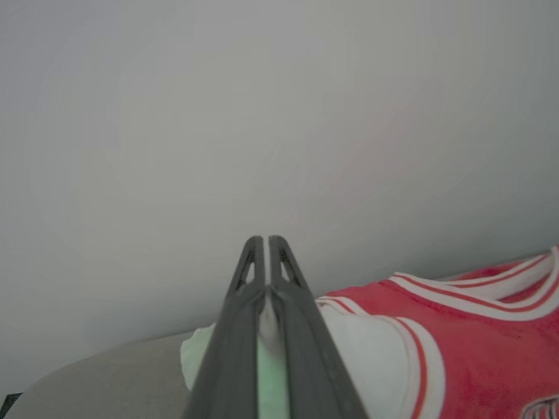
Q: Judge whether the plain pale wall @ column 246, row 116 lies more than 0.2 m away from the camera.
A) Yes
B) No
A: A
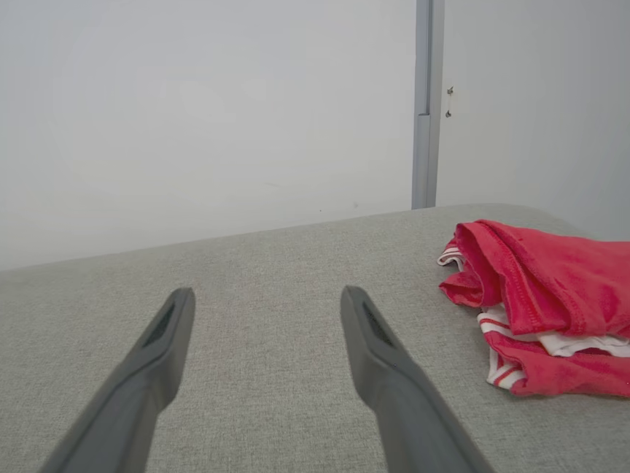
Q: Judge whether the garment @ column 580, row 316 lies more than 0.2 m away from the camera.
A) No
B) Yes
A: B
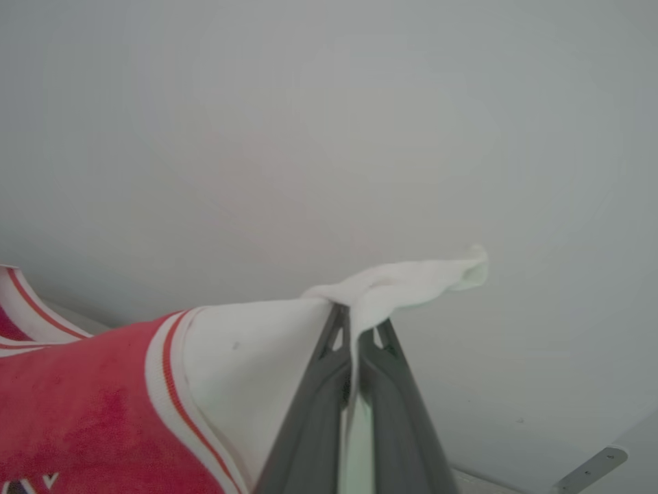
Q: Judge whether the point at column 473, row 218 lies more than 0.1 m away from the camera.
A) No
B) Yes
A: B
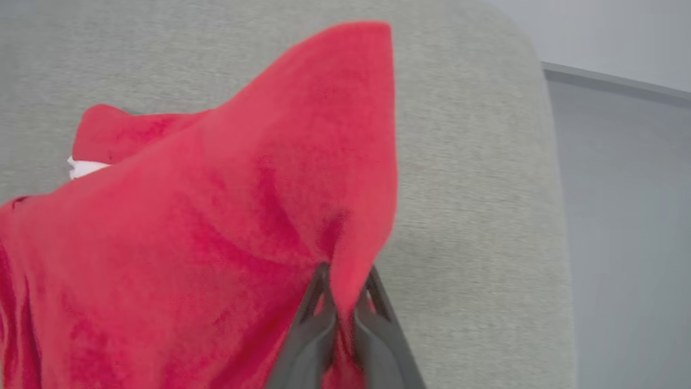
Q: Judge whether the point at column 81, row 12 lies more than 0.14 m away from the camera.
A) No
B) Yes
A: B
